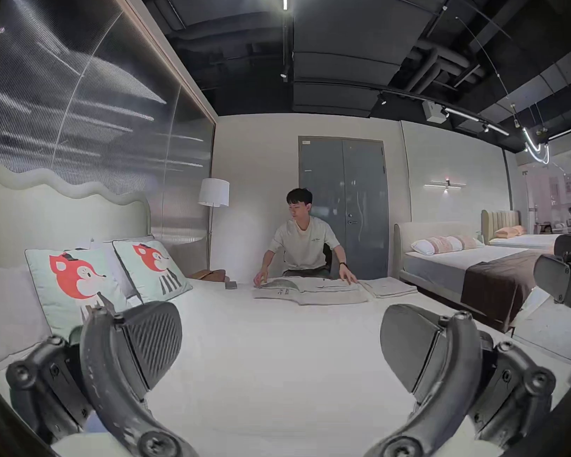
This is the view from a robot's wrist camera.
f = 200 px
Distance, point (177, 111) to point (208, 229)? In meters, please. Digits only.
1.71
Depth comparison between point (337, 289) and point (177, 111): which is farther?
point (177, 111)
Which is closer: point (158, 205), point (296, 133)?
point (158, 205)
Estimate depth: point (423, 238). In meters, please. Digits only.
2.67
Estimate how far from the lens point (314, 116) is. In meters, please. Digits only.
2.93
Does point (208, 229) lie beyond 2 m of the camera? Yes or no?
Yes
